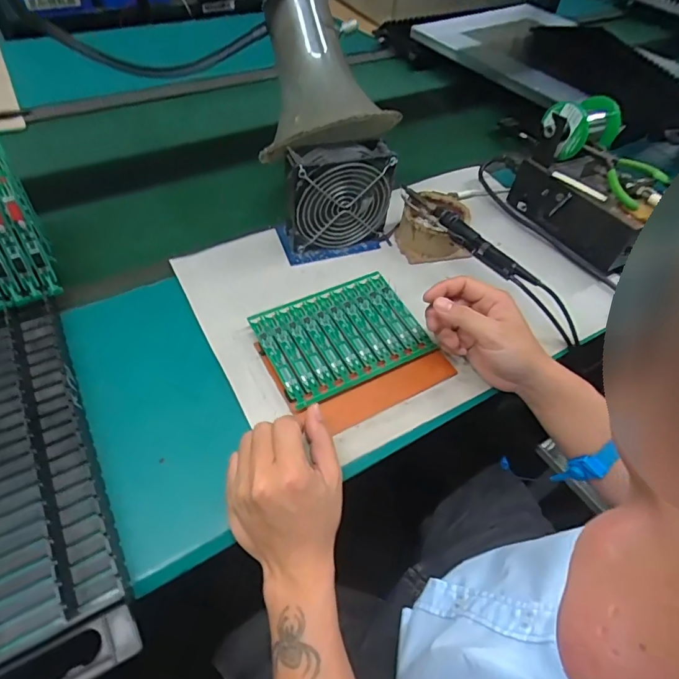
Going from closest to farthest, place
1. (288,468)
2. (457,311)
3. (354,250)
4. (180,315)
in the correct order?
(288,468)
(457,311)
(180,315)
(354,250)

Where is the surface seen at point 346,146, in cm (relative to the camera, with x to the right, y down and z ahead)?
(0.7, -21.0, 49.8)

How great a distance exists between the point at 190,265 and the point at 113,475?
0.804ft

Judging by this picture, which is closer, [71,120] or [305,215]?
[305,215]

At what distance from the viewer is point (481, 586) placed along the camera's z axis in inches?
15.70

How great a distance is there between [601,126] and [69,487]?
0.76 meters

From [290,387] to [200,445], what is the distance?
0.316 ft

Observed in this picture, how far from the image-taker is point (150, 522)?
1.210 ft

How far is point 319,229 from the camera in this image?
0.54m

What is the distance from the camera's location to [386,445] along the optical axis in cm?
42.2

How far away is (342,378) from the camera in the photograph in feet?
1.49

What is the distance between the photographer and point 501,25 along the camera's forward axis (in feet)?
3.57

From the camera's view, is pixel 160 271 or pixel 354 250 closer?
pixel 160 271

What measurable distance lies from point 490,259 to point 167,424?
0.38m

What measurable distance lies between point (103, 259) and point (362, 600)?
20.81 inches

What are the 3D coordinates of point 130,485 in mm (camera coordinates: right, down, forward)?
(-177, 124, 386)

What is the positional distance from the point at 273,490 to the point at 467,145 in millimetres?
679

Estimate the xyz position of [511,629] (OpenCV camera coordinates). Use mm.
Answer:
(124, 209, 330)

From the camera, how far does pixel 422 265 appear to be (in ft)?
1.89

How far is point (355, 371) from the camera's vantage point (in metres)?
0.46

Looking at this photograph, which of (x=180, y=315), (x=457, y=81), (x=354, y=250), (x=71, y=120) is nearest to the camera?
(x=180, y=315)

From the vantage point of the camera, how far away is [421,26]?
3.096 ft

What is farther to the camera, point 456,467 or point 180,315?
point 456,467
